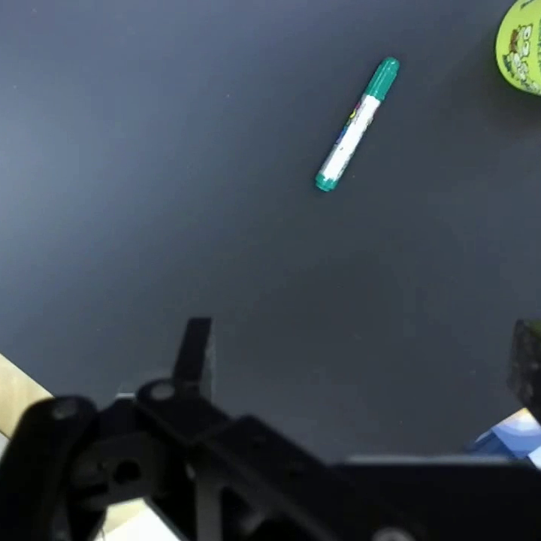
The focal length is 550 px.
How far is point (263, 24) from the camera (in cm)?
44.1
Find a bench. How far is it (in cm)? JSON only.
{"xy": [154, 188], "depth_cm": 49.3}
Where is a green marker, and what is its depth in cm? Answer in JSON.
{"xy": [357, 125], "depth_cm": 46.2}
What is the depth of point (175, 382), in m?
0.120
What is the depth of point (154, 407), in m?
0.110
